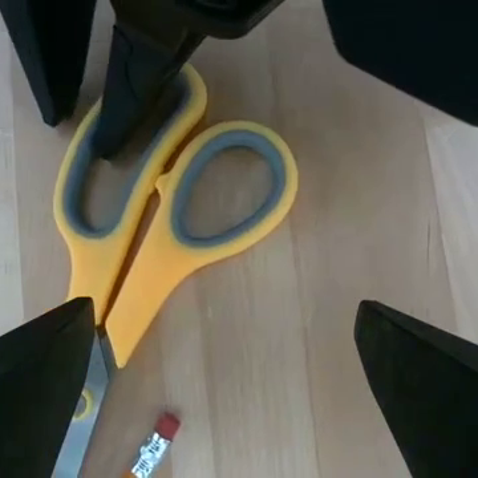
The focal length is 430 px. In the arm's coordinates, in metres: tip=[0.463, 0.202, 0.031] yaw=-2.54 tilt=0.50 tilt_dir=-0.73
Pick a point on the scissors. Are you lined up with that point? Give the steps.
Scissors: pixel (173, 252)
Spot straight below the gripper: (230, 314)
Offset right in the picture ≈ -0.017 m
Offset up in the picture ≈ 0.019 m
Picture right, in the arm's axes = (cos(yaw), sin(yaw)) = (cos(-2.54), sin(-2.54)) = (-0.824, -0.566)
Picture up, in the arm's axes = (-sin(yaw), cos(yaw)) = (0.566, -0.824)
Move = offset right × picture right + offset up × picture up = -0.017 × (-0.824, -0.566) + 0.019 × (0.566, -0.824) = (0.025, -0.006) m
Target = tip + move = (0.463, 0.202) + (0.025, -0.006) = (0.488, 0.196) m
Length of the move = √(0.025² + (-0.006)²) = 0.026 m
Lined up (within 0.02 m)? 0.026 ≥ 0.02, so no
